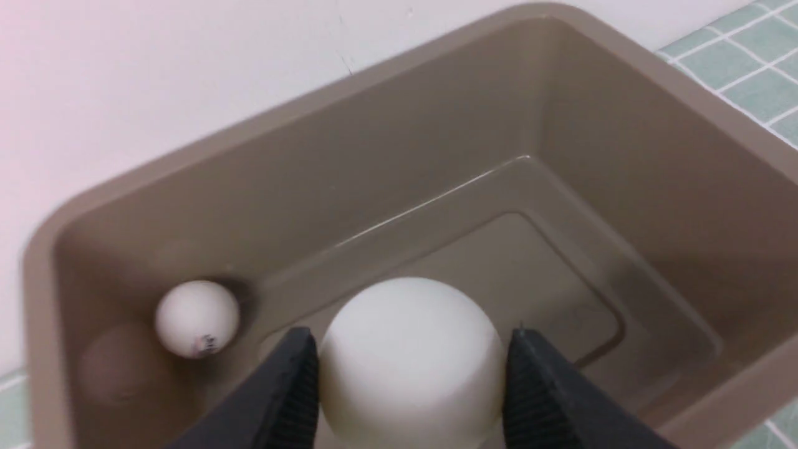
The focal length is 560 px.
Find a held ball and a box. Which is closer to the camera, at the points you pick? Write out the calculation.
Held ball: pixel (412, 362), depth ≈ 10.5 cm
Box: pixel (300, 134), depth ≈ 29.5 cm
Depths: 10.5 < 29.5
Closer to the camera: held ball
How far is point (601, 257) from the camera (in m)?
0.33
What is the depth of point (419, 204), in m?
0.37
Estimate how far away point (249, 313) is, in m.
0.34
